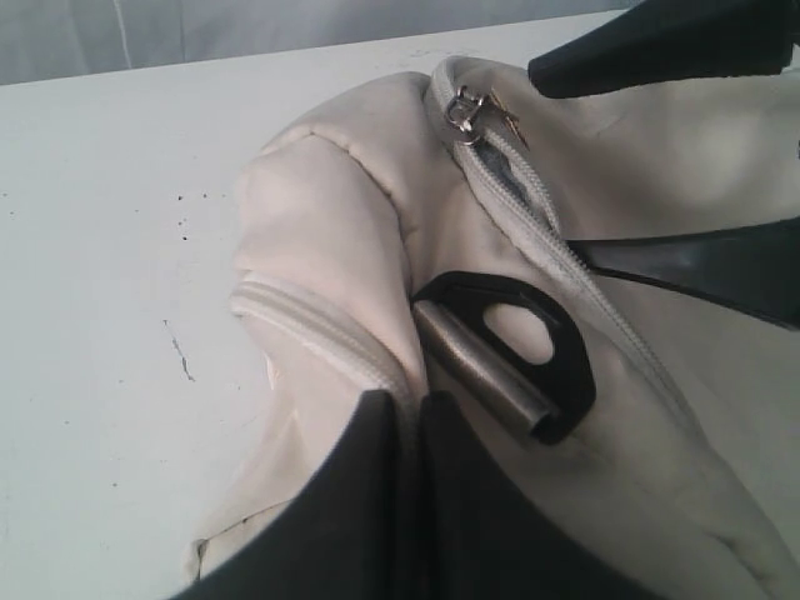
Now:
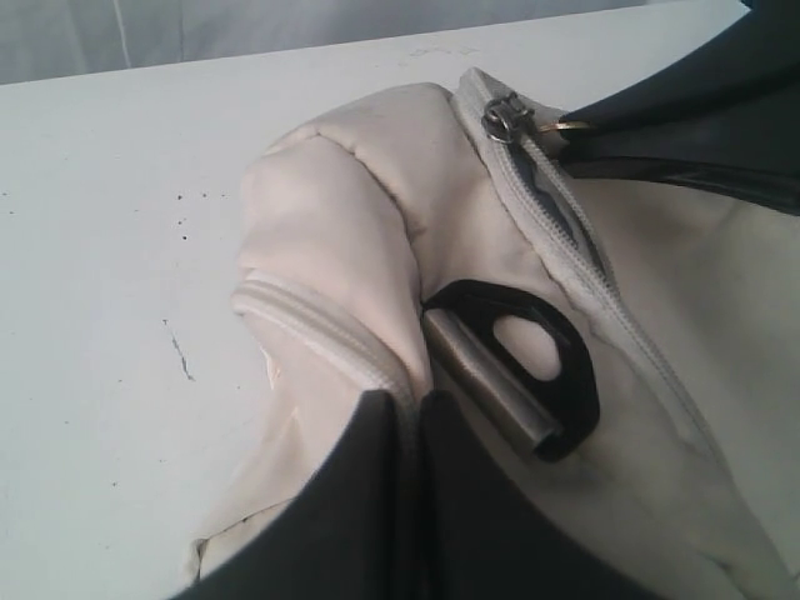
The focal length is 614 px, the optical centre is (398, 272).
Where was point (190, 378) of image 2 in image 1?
[190, 378]
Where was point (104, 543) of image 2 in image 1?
[103, 544]
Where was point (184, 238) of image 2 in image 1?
[184, 238]
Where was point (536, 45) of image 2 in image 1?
[538, 46]
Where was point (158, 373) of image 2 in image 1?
[158, 373]
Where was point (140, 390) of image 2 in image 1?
[140, 391]
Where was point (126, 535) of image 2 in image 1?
[126, 536]
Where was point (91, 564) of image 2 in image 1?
[90, 565]
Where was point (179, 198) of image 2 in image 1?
[179, 198]
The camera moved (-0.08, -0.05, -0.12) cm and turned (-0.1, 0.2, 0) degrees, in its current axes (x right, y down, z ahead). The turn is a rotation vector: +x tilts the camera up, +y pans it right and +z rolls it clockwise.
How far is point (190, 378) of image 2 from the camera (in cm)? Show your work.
Match in image 1: (190, 378)
Lens distortion: small
With the camera's turn undone = (190, 378) rotated by (0.1, -0.2, 0) degrees = (188, 377)
Parallax in x = 188 - 190 = -2 px, too small to triangulate
Depth ~ 31.5 cm
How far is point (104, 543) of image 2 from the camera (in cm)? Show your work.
Match in image 1: (103, 544)
Lens distortion: small
With the camera's turn undone = (103, 544) rotated by (0.1, -0.2, 0) degrees = (101, 543)
Parallax in x = 101 - 104 = -3 px, too small to triangulate
Depth ~ 26.3 cm
